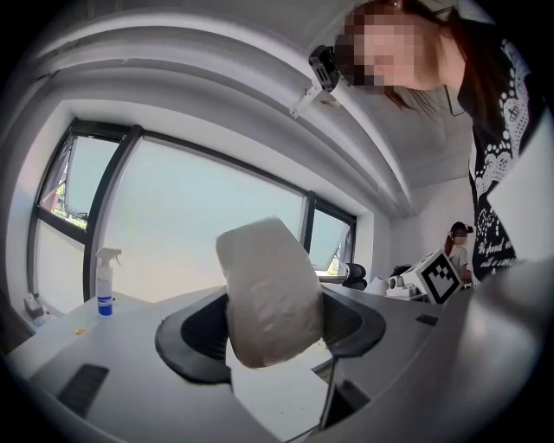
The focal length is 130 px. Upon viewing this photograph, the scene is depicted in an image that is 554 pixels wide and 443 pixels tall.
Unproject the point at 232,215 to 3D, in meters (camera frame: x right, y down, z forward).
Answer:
(-0.326, -0.048, 0.973)

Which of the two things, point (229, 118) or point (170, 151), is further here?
point (170, 151)

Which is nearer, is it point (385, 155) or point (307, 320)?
point (307, 320)

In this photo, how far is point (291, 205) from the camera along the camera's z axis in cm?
124.4

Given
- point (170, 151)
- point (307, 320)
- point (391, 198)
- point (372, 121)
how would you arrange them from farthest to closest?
point (391, 198), point (170, 151), point (372, 121), point (307, 320)

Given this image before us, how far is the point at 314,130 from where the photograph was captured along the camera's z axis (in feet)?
2.572

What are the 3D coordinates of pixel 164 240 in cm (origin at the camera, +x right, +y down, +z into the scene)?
(-74.0, 12.0, 71.6)

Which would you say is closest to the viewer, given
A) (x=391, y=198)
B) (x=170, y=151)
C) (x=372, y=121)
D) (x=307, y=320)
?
(x=307, y=320)

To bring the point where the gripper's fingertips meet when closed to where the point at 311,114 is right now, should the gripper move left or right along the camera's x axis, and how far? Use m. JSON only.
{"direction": "right", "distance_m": 0.213}

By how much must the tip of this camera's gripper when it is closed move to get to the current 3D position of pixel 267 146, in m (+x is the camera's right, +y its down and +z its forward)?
(-0.053, -0.537, 0.656)

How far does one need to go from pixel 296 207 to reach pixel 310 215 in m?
0.165

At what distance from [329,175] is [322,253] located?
0.946m

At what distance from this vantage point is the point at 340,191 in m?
1.115

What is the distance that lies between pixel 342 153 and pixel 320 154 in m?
0.179

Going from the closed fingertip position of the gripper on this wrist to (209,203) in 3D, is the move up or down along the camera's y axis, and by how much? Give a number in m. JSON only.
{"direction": "up", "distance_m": 0.190}

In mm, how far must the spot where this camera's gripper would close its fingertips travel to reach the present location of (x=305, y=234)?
1074

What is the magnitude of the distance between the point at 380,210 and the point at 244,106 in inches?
78.98

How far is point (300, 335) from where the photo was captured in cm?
7.2

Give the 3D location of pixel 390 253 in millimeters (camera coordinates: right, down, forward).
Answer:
(1969, 542, 1764)

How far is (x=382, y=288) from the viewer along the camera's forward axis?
698 millimetres

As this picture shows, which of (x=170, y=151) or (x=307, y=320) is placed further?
(x=170, y=151)

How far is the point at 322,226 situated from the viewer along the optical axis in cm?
148.7

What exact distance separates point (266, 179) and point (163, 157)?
2.780ft

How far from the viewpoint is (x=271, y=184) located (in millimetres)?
1163

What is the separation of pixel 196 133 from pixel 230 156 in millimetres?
295

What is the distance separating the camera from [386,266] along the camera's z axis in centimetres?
157.5

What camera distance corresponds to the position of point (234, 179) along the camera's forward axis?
3.300ft
